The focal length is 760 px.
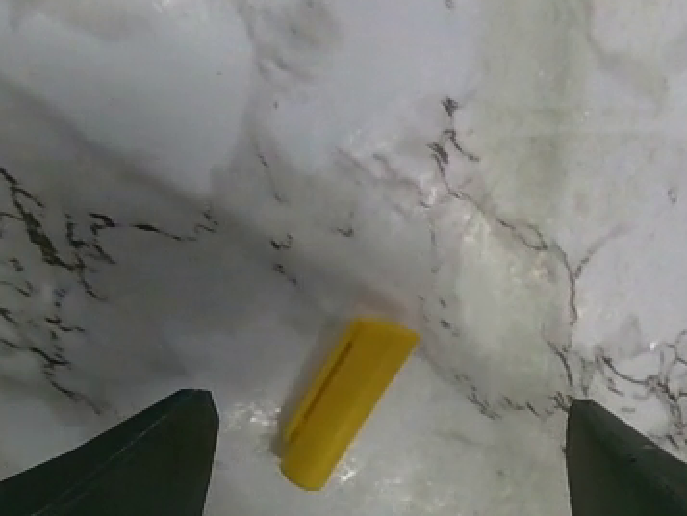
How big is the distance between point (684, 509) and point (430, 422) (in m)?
0.099

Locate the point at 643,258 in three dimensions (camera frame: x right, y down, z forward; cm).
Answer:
(7.7, 0.0, 18.8)

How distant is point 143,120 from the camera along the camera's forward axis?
147mm

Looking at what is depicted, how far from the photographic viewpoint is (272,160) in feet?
0.511

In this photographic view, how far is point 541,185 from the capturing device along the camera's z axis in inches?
6.87

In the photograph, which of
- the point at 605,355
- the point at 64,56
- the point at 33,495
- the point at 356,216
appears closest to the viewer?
the point at 33,495

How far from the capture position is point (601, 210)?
0.594ft

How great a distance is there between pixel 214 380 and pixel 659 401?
0.400 ft

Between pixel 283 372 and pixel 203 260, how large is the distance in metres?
0.031

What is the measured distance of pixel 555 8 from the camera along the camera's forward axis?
0.544ft

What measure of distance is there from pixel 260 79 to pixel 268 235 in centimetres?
3.1

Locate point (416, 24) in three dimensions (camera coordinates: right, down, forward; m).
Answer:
(0.015, -0.048, 0.158)

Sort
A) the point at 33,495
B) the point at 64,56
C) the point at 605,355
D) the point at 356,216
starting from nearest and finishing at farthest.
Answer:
the point at 33,495 < the point at 64,56 < the point at 356,216 < the point at 605,355

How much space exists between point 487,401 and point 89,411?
3.62 inches

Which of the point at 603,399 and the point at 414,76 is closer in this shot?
the point at 414,76

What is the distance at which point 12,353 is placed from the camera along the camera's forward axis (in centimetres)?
15.0

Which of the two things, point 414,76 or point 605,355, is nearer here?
point 414,76

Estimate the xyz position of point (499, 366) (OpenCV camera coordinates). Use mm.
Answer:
(39, 27, 183)

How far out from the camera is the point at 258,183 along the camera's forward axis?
15.6cm

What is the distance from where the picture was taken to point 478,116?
0.166 meters

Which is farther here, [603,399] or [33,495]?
[603,399]

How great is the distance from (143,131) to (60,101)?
15 mm

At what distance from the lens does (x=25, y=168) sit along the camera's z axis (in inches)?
5.65
